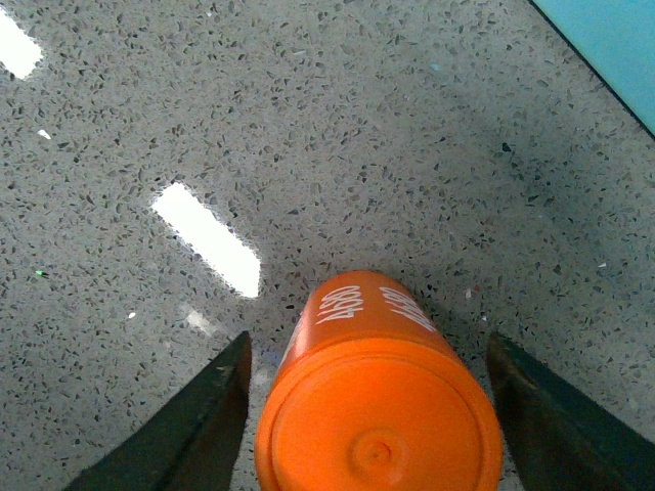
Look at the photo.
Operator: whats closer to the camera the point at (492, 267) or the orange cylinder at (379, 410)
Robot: orange cylinder at (379, 410)
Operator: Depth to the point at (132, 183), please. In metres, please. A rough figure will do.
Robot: 0.15
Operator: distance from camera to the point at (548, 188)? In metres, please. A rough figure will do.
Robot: 0.14
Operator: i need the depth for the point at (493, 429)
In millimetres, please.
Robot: 72
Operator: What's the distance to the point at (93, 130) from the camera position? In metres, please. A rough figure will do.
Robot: 0.15
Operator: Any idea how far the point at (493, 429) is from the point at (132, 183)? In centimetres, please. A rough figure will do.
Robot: 14
